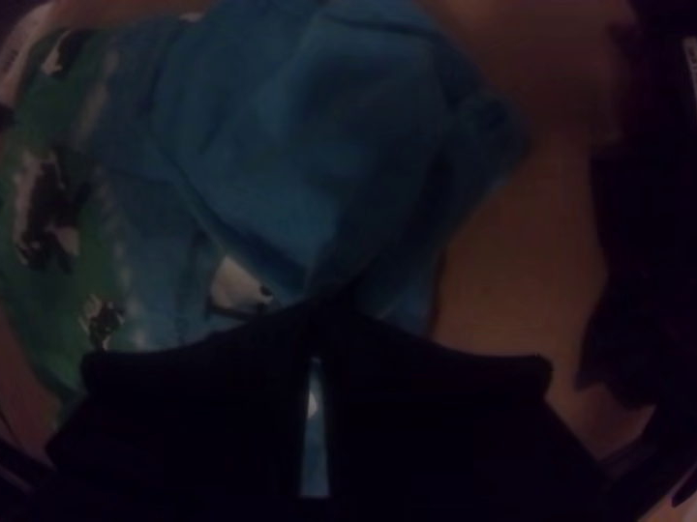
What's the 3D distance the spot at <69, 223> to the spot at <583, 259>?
~370 millimeters.
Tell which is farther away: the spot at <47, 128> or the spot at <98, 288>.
The spot at <47, 128>.
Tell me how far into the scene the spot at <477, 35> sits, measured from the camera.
~174 millimeters.
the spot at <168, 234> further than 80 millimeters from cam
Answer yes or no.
Yes.
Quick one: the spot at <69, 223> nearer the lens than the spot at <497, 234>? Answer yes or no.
No.
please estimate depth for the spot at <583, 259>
~152 millimeters.
